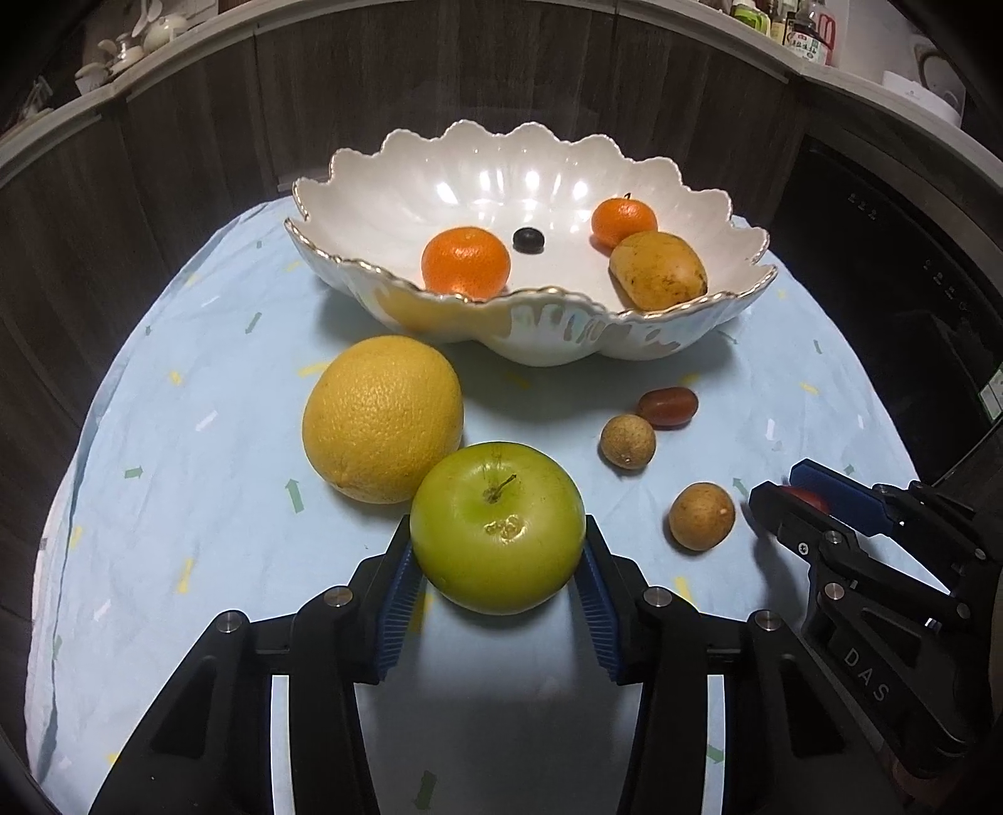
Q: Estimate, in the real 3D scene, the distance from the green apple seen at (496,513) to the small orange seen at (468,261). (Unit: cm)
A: About 13.1 cm, straight-line.
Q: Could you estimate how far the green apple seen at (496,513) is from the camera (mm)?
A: Looks like 89 mm.
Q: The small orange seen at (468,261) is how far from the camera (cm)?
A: 17.3 cm from the camera.
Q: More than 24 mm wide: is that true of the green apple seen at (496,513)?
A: Yes
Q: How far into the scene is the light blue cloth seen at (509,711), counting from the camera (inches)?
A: The depth is 3.8 in.
